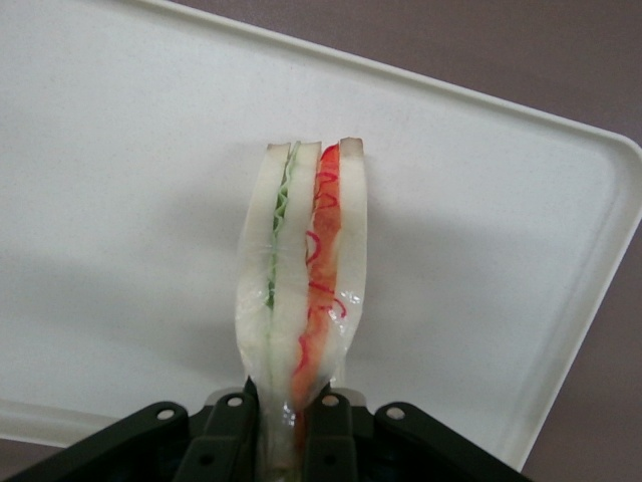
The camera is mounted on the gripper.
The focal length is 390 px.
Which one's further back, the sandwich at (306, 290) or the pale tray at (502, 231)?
the pale tray
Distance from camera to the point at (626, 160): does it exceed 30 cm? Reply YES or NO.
NO
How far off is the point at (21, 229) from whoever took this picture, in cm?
roughly 21.7 cm
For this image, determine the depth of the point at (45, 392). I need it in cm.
roughly 24.5 cm
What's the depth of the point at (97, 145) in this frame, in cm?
roughly 20.7 cm
